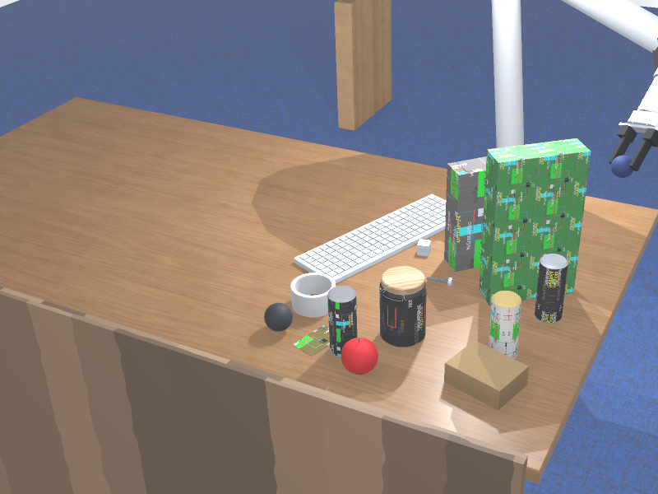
[INFO] depth at the can at (341, 317): 5.6 ft.
[INFO] nearer of the point at (431, 462) and the keyboard at (377, 240): The point at (431, 462).
[INFO] the cube at (423, 247) depth from viewpoint: 6.7 ft.
[INFO] depth reading for the point at (347, 272): 6.5 ft.
[INFO] the can at (341, 317)–the point at (492, 253) distance: 1.1 ft.
[INFO] the point at (324, 340) distance to camera: 5.9 ft.
[INFO] the point at (492, 253) camera range: 5.9 ft.
[INFO] closest to lens, the point at (325, 299) or the point at (114, 141): The point at (325, 299).
